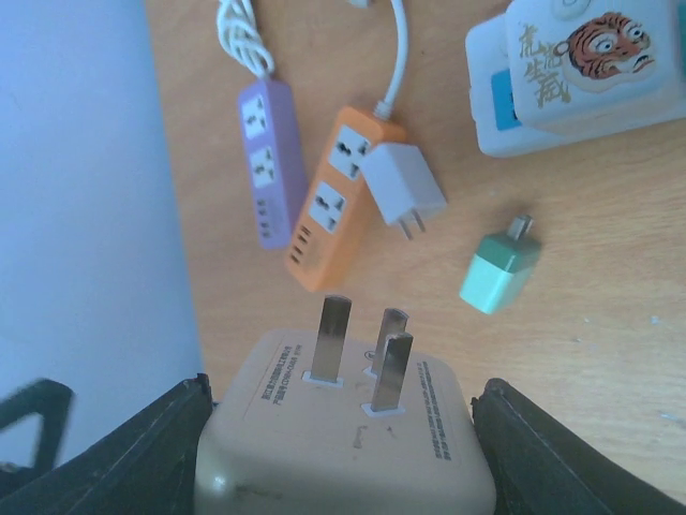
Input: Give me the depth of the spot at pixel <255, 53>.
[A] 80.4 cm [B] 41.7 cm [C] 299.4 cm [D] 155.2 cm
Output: [B] 41.7 cm
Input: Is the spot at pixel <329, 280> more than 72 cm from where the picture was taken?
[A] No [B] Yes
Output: [A] No
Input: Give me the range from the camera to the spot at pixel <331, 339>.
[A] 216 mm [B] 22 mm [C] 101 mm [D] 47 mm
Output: [C] 101 mm
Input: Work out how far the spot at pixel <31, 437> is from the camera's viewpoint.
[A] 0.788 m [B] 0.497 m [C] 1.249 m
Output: [B] 0.497 m
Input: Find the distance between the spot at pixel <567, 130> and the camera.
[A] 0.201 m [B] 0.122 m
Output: [A] 0.201 m
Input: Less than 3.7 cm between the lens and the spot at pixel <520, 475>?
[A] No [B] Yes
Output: [A] No
